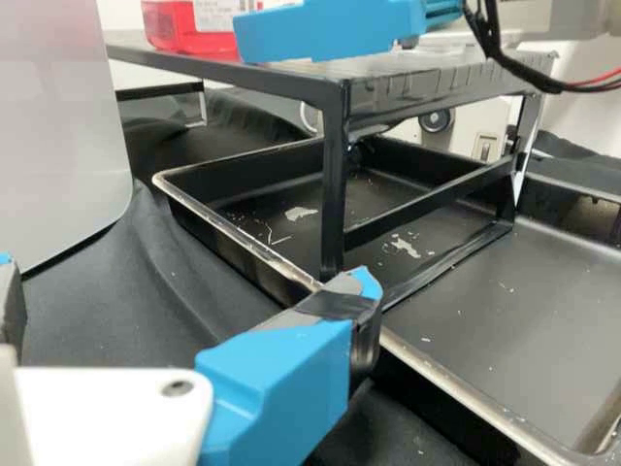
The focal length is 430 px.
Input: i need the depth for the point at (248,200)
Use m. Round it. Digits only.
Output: 0.45
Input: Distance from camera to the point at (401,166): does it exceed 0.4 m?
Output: Yes
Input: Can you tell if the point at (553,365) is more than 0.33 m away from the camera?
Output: No
